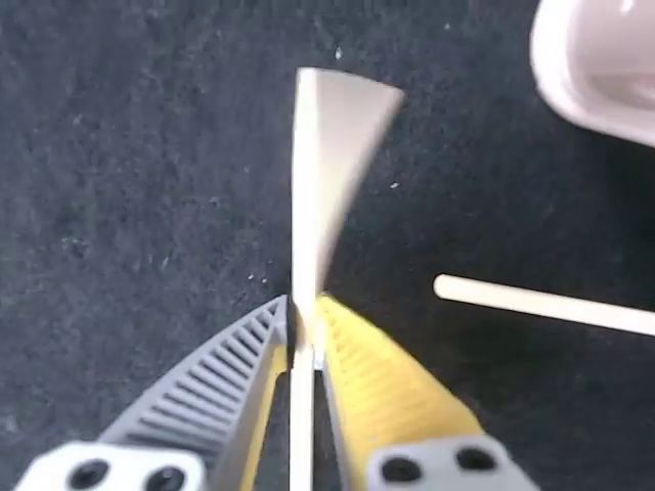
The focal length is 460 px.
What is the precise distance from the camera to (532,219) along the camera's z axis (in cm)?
11.6

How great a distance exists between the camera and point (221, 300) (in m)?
0.123

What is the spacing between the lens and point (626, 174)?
4.46 inches

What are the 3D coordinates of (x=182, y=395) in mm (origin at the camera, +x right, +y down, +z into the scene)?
(-26, 31, 92)

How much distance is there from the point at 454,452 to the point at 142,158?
9.2 centimetres

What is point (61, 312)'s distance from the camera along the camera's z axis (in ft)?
0.409

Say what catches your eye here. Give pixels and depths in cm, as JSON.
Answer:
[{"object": "black cloth", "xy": [124, 153], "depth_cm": 11.2}]

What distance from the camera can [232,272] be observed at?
0.121 metres

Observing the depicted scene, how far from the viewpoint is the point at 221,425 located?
85 millimetres

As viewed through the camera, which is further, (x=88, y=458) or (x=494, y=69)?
(x=494, y=69)

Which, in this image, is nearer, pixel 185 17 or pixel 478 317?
pixel 185 17

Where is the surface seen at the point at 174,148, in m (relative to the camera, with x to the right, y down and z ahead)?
(-0.034, -0.022, 0.112)

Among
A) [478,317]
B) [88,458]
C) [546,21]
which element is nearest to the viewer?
[88,458]

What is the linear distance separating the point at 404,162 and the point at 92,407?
110 millimetres

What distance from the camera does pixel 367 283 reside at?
122 mm

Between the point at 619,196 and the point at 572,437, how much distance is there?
71 millimetres

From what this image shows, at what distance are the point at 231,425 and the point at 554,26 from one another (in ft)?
0.349

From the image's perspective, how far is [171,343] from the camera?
0.127 metres
